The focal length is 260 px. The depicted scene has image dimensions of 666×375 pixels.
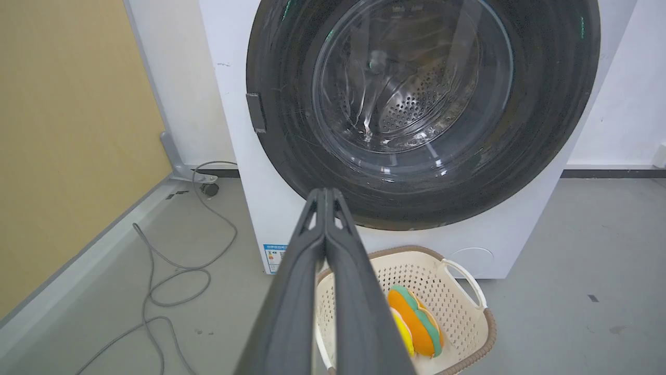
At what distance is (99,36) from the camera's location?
0.713 metres

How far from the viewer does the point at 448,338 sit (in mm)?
507

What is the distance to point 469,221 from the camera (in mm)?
532

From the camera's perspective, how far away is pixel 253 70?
1.220ft

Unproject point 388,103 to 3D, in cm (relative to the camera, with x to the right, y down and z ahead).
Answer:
(10.6, -14.0, 46.0)

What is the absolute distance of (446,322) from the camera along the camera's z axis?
52.2 cm

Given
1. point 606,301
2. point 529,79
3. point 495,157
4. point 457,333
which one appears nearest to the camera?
point 529,79

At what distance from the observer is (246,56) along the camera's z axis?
0.386m

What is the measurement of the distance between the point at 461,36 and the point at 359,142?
0.237m

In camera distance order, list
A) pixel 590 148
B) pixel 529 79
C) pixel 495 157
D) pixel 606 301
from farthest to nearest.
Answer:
pixel 590 148 > pixel 606 301 > pixel 495 157 > pixel 529 79

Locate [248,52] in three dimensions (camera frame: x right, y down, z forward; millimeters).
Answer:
(-118, -185, 364)

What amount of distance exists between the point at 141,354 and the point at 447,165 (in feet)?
2.532

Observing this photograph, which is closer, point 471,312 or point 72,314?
point 471,312

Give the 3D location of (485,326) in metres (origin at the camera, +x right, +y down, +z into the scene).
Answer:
(0.265, 0.249, 0.422)

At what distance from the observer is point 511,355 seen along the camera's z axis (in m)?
0.506

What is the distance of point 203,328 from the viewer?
0.596m

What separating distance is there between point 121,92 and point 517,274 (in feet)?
4.344

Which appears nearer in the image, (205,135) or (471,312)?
(471,312)

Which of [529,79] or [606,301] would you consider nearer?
[529,79]

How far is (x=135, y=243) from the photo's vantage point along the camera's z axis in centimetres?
85.6

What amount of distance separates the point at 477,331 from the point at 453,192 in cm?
24.9

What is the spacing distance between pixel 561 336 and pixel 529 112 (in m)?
0.519

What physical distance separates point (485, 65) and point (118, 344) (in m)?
0.954
